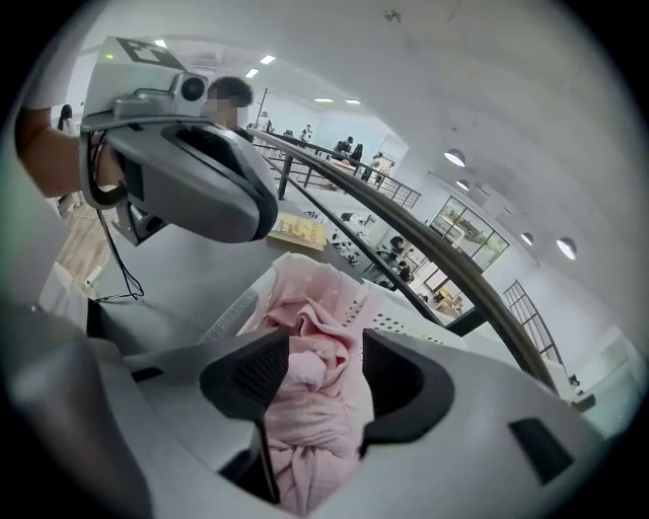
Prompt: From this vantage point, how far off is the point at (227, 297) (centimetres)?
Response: About 32.8 cm

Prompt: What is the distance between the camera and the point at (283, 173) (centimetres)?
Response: About 109.8 cm

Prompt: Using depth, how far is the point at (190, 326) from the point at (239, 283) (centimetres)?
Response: About 16.0 cm

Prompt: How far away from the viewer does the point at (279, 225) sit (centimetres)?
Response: About 56.4 cm

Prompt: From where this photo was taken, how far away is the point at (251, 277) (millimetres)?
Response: About 396 mm

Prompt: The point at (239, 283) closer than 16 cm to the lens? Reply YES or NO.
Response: NO

